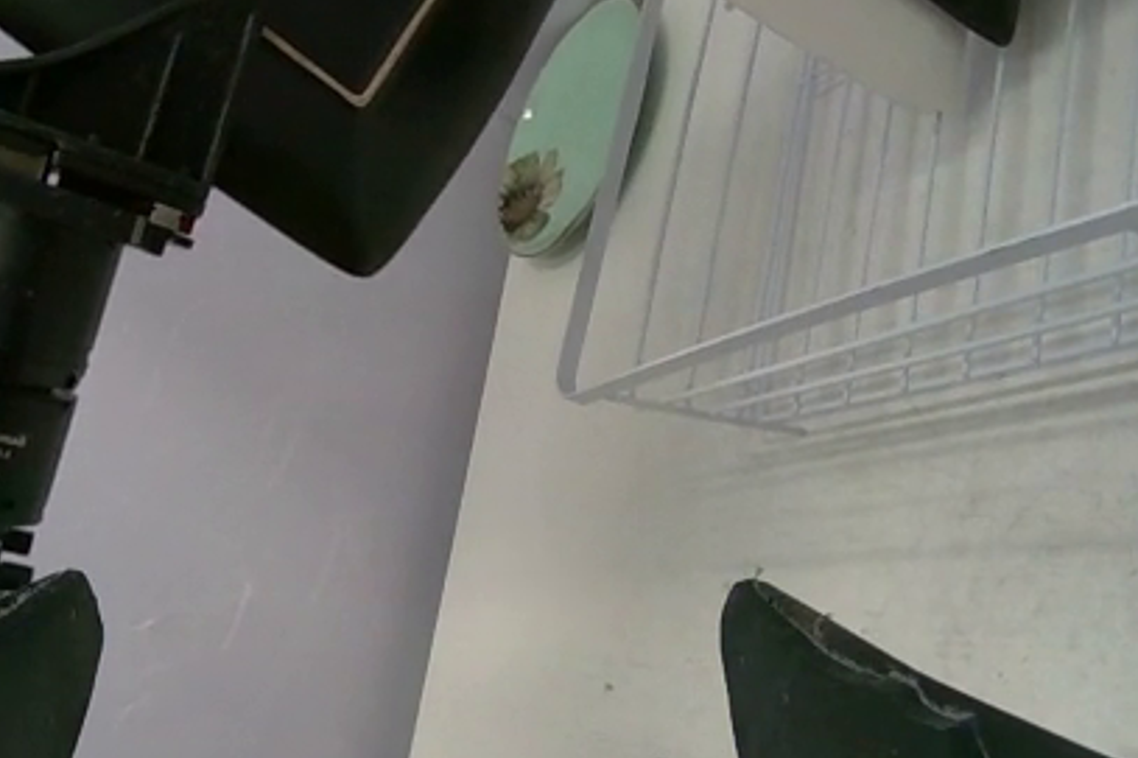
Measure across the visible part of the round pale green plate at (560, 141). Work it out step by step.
True span ≈ 19.4 cm
Opposite edges: (534, 255), (593, 7)
Apparent span = √((593 - 534)² + (255 - 7)²) = 255 px
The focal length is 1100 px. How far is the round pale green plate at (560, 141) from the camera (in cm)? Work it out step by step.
Distance from the camera = focal length × true span / apparent span = 1100 × 19.4 / 255 = 83.7 cm
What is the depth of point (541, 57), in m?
0.894
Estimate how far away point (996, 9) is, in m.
0.433
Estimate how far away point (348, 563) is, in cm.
86.8
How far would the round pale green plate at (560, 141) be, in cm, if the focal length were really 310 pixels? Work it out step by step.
Distance from the camera = focal length × true span / apparent span = 310 × 19.4 / 255 = 23.6 cm
